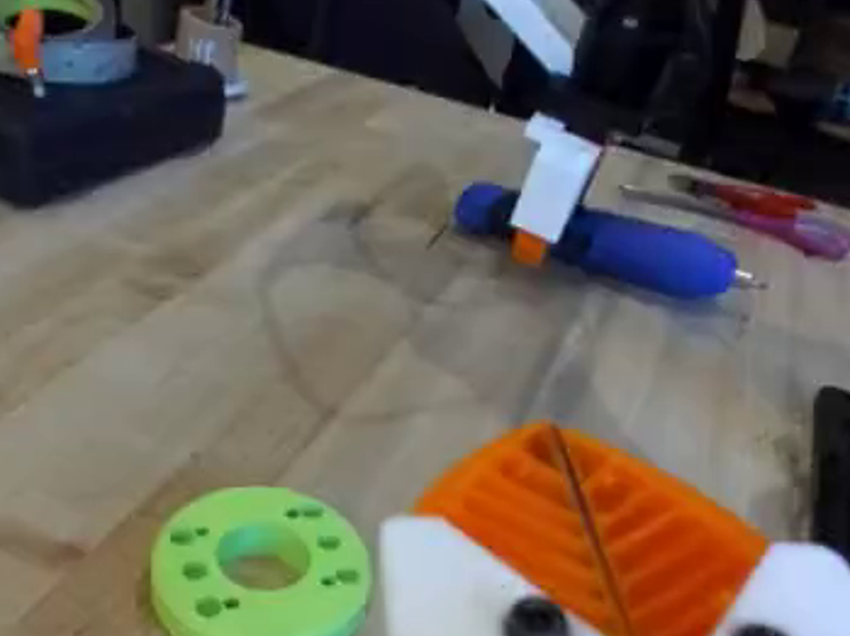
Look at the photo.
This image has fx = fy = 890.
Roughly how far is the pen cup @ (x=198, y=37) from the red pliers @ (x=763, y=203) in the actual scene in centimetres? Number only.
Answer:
53.3
